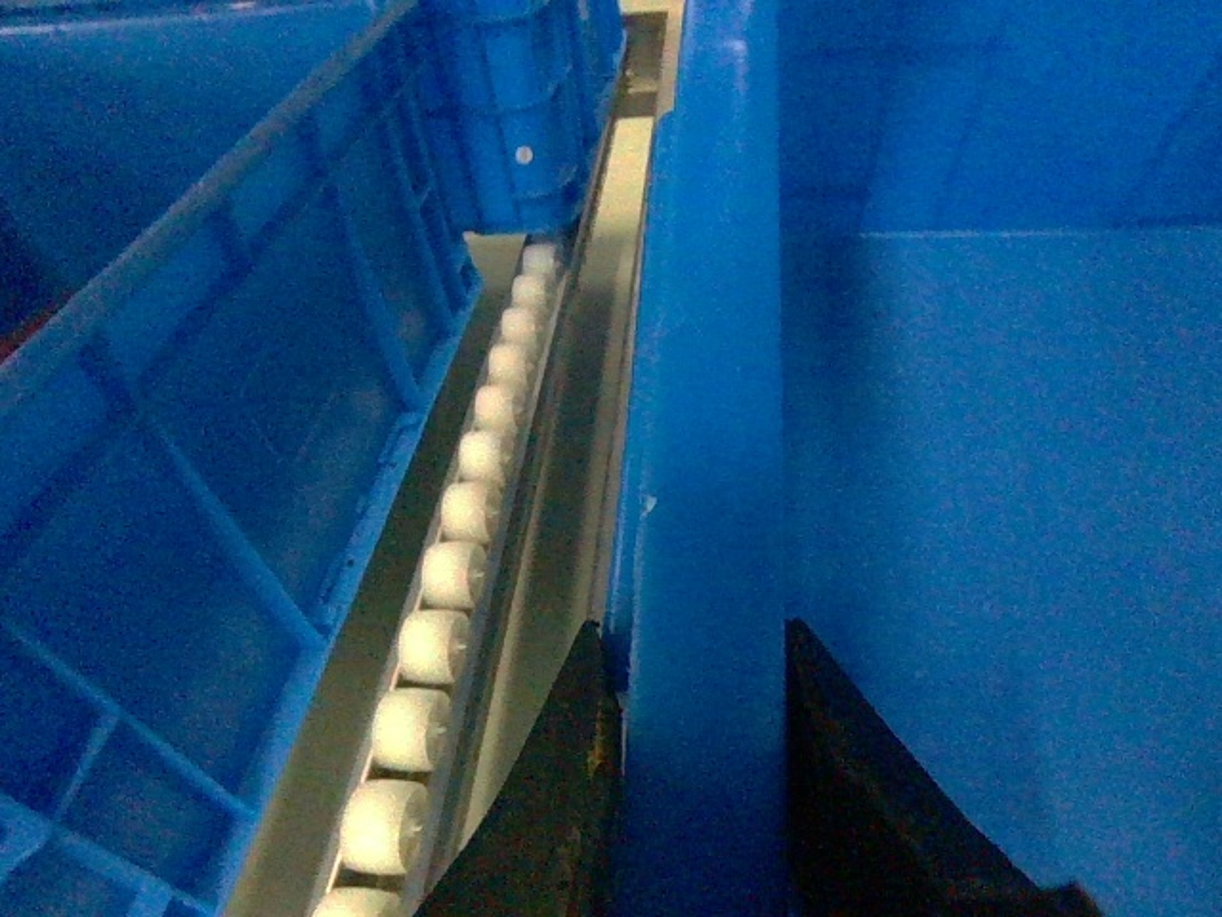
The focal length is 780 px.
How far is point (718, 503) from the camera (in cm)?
8.6
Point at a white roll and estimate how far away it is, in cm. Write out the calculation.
Location: (384, 816)
Opposite edges: (345, 816), (419, 835)
Apparent span = sqrt((419 - 345)^2 + (835 - 816)^2) = 76 px
Physical span ≈ 2.7 cm
Depth = focal length * physical span / apparent span = 780 * 2.7 / 76 = 27.7 cm
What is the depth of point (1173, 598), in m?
0.233
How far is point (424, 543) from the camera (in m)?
0.362
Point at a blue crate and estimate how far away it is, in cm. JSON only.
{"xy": [214, 415], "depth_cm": 24.3}
